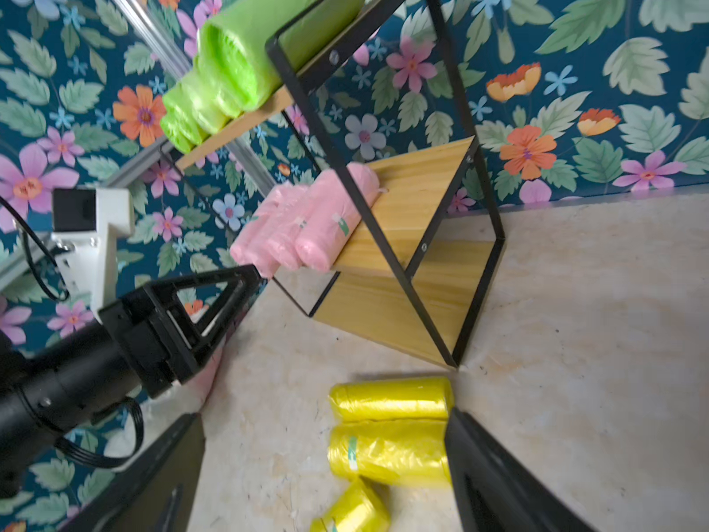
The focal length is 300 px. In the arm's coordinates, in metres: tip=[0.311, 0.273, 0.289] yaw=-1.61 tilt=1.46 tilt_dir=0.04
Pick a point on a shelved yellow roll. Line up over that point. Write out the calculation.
Shelved yellow roll: pixel (360, 512)
Going straight down, the gripper lands: below the picture
Gap right in the picture ≈ -0.100 m
Gap up in the picture ≈ 0.057 m
Picture right, in the arm's axes = (cos(yaw), sin(yaw)) = (cos(-1.61), sin(-1.61)) = (-0.039, -0.999)
Picture up, in the arm's axes = (-sin(yaw), cos(yaw)) = (0.999, -0.039)
Move = gap right × picture right + gap up × picture up = -0.100 × (-0.039, -0.999) + 0.057 × (0.999, -0.039) = (0.061, 0.098) m
New position = tip + move = (0.311, 0.273) + (0.061, 0.098) = (0.372, 0.371) m
Distance to move = √(0.061² + 0.098²) = 0.115 m
Already lined up (within 0.02 m)? 0.115 ≥ 0.02, so no
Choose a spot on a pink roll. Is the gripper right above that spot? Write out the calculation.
Pink roll: pixel (291, 213)
Going straight down, the gripper lands: below the picture
Gap right in the picture ≈ -0.068 m
Gap up in the picture ≈ 0.293 m
Picture right, in the arm's axes = (cos(yaw), sin(yaw)) = (cos(-1.61), sin(-1.61)) = (-0.039, -0.999)
Picture up, in the arm's axes = (-sin(yaw), cos(yaw)) = (0.999, -0.039)
Move = gap right × picture right + gap up × picture up = -0.068 × (-0.039, -0.999) + 0.293 × (0.999, -0.039) = (0.295, 0.057) m
New position = tip + move = (0.311, 0.273) + (0.295, 0.057) = (0.606, 0.330) m
Distance to move = √(0.295² + 0.057²) = 0.300 m
Lined up (within 0.02 m)? 0.300 ≥ 0.02, so no
